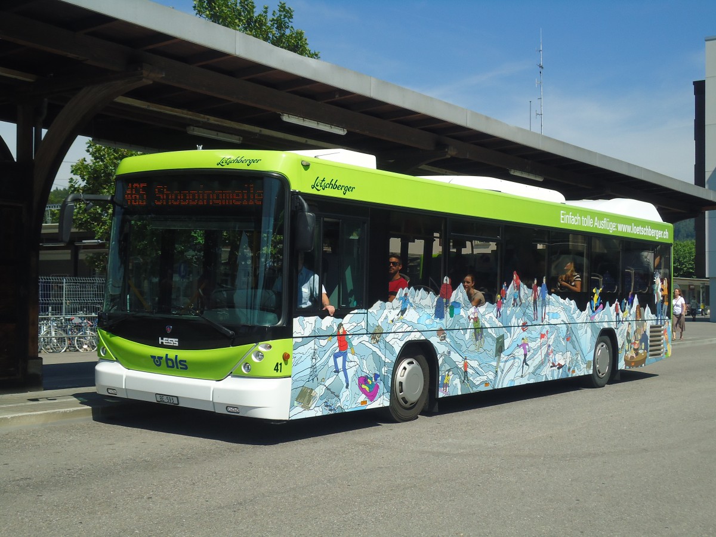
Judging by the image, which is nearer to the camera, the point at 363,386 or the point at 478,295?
the point at 363,386

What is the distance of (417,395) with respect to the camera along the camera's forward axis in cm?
1030

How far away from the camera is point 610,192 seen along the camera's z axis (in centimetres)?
2195

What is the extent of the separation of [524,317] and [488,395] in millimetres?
1953

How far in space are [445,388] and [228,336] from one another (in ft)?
11.6

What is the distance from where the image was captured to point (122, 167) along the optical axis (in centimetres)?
933

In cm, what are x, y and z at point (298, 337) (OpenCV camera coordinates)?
(-62, 72, 845)

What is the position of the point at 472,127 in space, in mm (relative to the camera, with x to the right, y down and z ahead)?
(2133, -2623, 15102)

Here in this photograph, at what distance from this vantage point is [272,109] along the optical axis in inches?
490

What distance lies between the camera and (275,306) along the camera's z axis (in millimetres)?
8242

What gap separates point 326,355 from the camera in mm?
8844

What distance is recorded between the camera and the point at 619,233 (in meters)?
15.1

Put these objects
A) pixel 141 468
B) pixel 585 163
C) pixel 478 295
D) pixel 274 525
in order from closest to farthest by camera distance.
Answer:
pixel 274 525 < pixel 141 468 < pixel 478 295 < pixel 585 163

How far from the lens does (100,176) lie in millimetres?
31672

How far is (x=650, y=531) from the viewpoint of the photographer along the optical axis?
565cm

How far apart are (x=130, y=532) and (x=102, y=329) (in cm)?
434

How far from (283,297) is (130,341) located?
1.94 metres

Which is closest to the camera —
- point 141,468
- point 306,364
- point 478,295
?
point 141,468

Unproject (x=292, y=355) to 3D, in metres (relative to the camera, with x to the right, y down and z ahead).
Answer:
(-0.67, 0.90, 8.35)

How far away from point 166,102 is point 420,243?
215 inches

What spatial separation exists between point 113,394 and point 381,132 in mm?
7616

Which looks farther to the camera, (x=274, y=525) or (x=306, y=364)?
(x=306, y=364)

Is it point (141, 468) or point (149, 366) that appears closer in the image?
point (141, 468)
